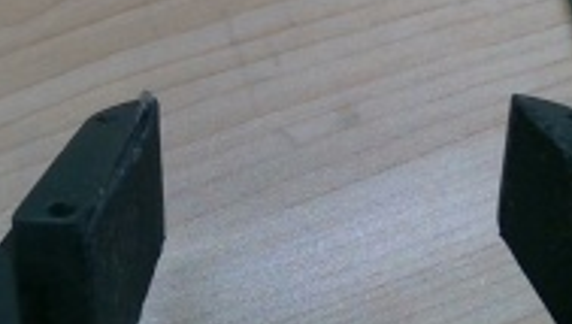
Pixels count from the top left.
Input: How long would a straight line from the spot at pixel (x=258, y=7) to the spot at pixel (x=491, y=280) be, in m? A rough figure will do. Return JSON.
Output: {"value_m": 0.09}
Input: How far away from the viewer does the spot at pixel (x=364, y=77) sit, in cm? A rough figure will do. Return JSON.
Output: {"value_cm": 17}
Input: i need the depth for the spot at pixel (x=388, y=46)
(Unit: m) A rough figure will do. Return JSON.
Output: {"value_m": 0.17}
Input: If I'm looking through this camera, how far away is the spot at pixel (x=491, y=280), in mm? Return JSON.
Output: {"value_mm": 149}
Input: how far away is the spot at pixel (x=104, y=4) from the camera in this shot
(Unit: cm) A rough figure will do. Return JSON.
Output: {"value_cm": 17}
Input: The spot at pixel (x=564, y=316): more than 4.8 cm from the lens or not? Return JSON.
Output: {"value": true}
